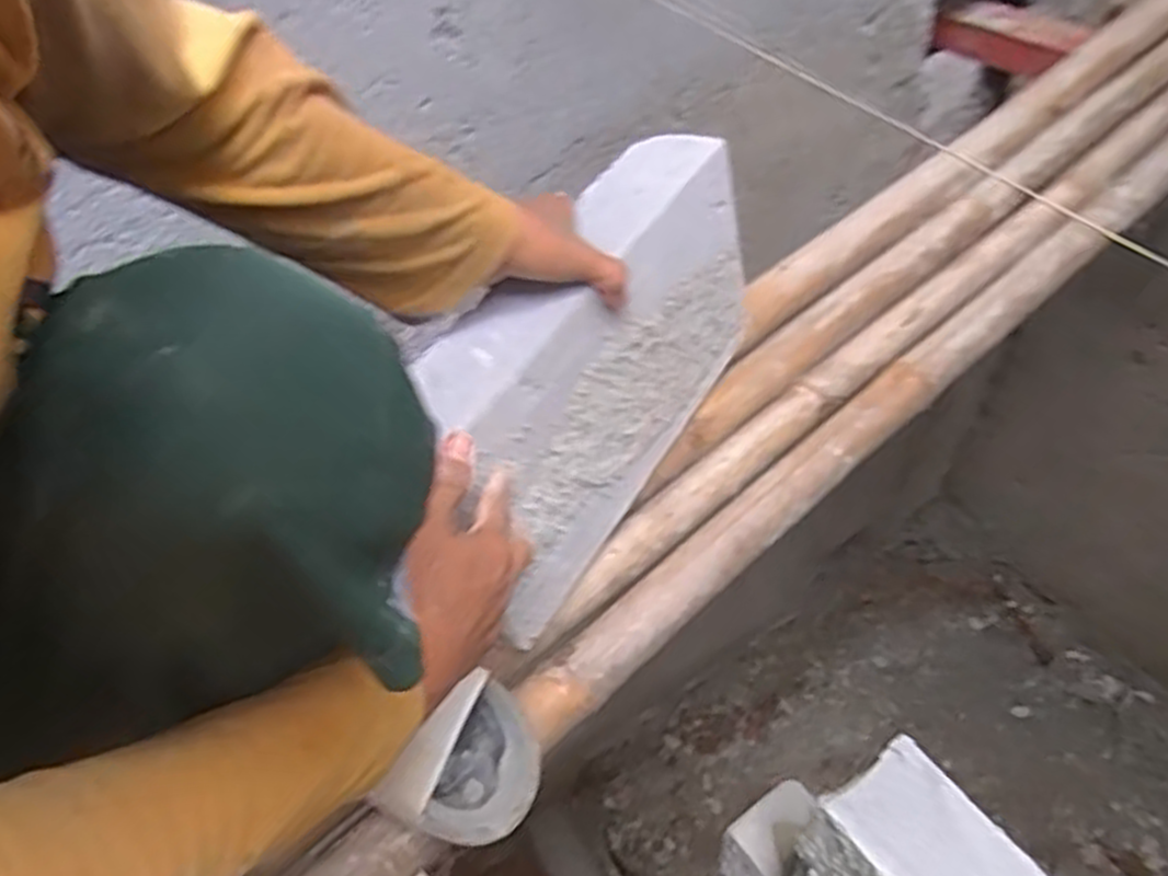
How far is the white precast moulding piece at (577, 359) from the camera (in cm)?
65.5
